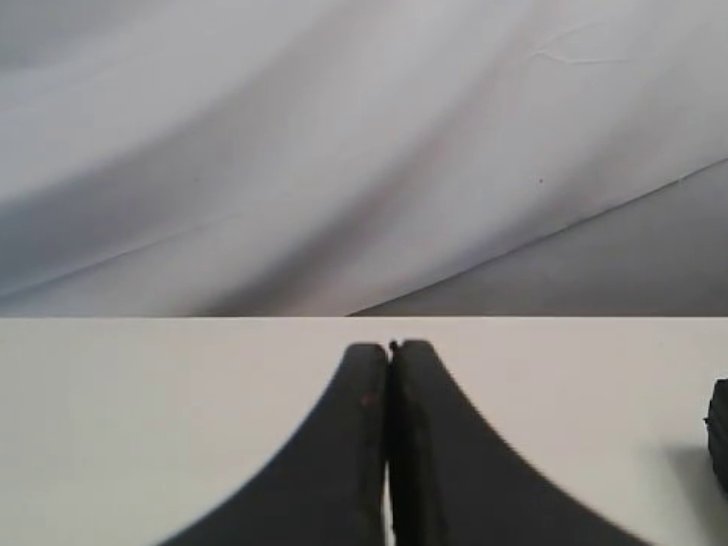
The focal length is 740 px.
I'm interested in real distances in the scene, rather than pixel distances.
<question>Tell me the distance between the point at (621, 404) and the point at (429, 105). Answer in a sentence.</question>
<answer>Going straight from the point at (621, 404) to the point at (429, 105) covers 46 centimeters.</answer>
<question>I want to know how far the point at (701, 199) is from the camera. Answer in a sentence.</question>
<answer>The distance from the camera to the point at (701, 199) is 95 centimeters.</answer>
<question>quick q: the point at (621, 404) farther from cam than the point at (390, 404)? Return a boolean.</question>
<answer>true</answer>
